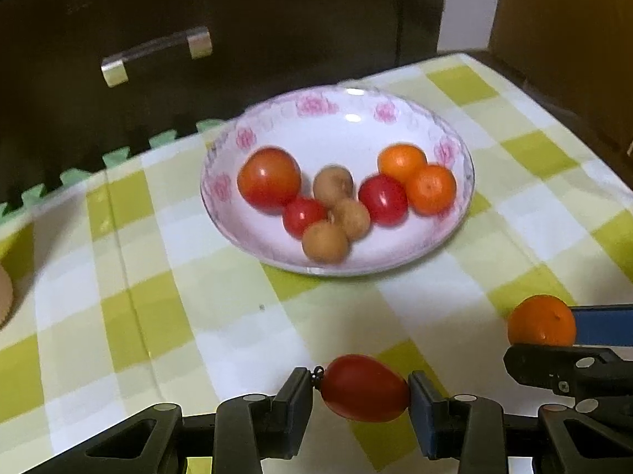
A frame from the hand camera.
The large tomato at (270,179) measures 40mm across.
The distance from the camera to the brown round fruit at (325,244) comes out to 230mm.
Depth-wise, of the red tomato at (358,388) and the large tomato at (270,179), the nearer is the red tomato.
